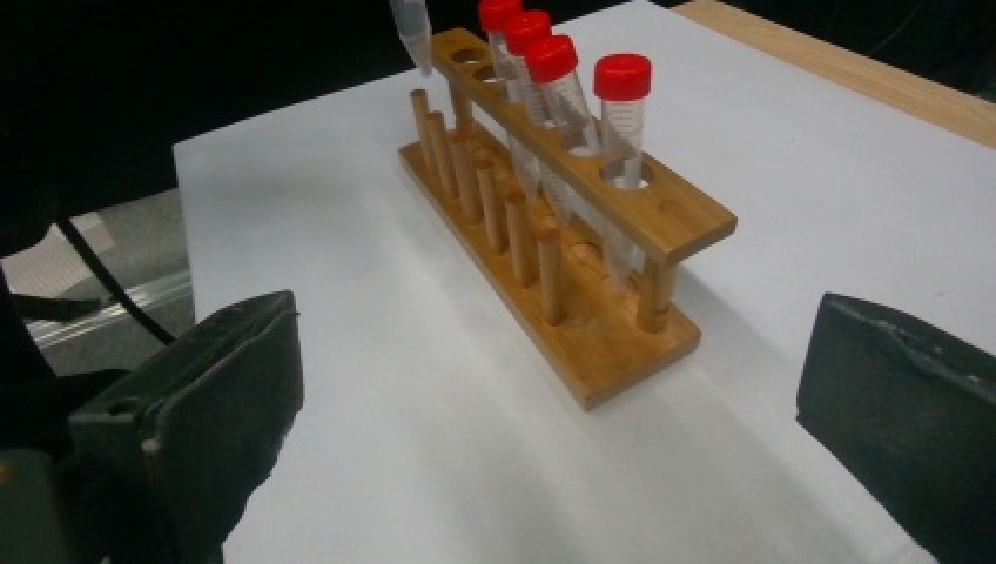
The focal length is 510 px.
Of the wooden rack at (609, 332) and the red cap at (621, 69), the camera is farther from the wooden rack.
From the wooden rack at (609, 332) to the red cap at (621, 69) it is 12.0 cm.
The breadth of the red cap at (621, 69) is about 1.9 cm.
